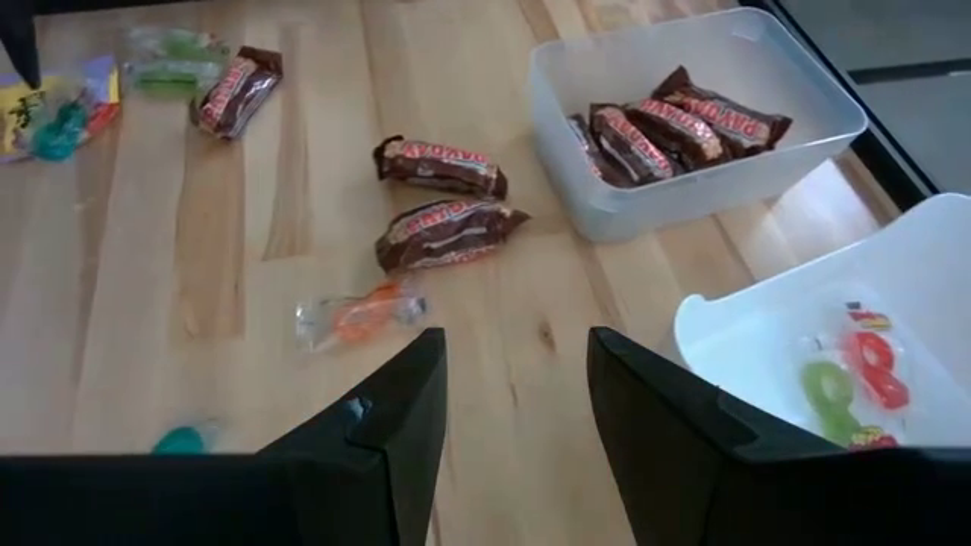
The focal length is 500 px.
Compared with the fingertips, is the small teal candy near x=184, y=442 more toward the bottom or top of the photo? Bottom.
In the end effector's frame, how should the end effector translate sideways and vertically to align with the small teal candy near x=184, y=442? 165 millimetres left; 115 millimetres down.
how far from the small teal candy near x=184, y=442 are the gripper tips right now 228 millimetres.
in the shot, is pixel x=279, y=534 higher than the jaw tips No.
